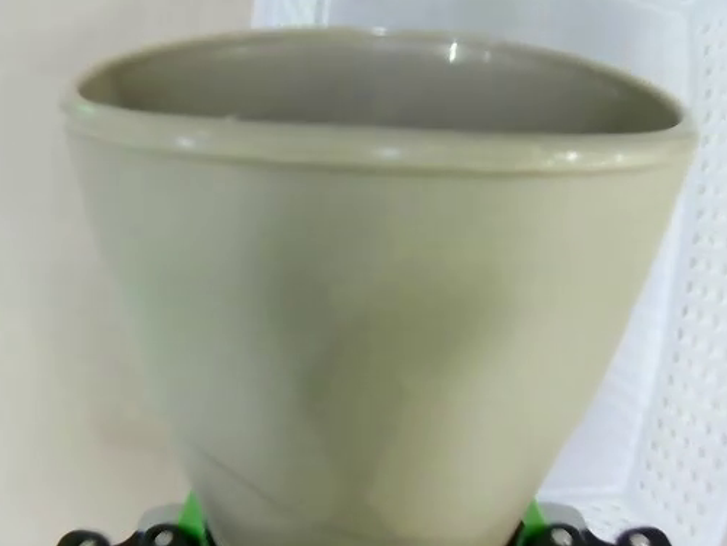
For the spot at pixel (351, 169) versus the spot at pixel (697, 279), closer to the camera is the spot at pixel (351, 169).
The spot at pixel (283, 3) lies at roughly 21.5 cm from the camera.
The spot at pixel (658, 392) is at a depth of 24.1 cm.
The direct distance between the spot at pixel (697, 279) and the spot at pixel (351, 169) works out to 24.1 cm.
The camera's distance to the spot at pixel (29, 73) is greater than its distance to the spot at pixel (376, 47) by 10.7 cm.
